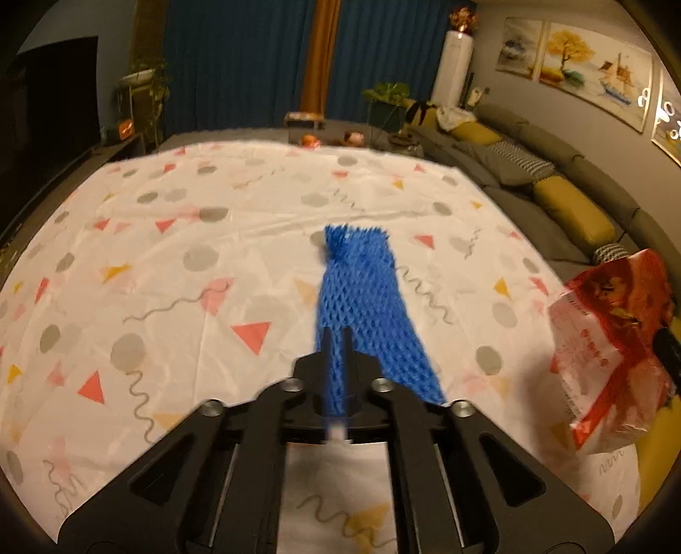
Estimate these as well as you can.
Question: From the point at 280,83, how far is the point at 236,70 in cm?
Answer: Approx. 53.9 cm

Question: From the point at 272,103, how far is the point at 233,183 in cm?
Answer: Approx. 285.3 cm

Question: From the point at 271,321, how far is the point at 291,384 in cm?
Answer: Approx. 9.9 cm

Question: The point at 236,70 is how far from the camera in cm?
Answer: Approx. 204.9 cm

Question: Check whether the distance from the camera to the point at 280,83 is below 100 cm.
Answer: No

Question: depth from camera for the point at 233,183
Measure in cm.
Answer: Approx. 30.2 cm

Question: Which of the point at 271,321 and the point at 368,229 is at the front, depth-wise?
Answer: The point at 271,321

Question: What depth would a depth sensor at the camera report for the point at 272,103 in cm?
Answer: Approx. 244.0 cm

